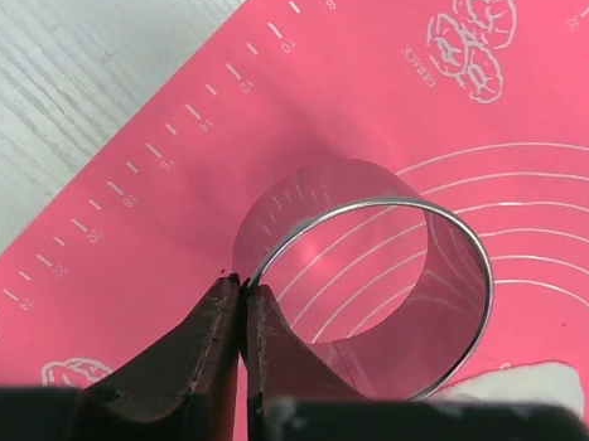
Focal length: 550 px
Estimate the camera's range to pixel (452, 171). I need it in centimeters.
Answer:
Roughly 21.5 centimeters.
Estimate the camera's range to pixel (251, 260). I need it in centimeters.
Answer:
Roughly 15.0 centimeters.
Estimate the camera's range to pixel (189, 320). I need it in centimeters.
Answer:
Roughly 11.0 centimeters.
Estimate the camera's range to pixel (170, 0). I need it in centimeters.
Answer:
Roughly 17.5 centimeters.
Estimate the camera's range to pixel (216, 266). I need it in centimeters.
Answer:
Roughly 20.9 centimeters.
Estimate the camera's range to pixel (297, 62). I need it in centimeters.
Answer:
Roughly 19.0 centimeters.
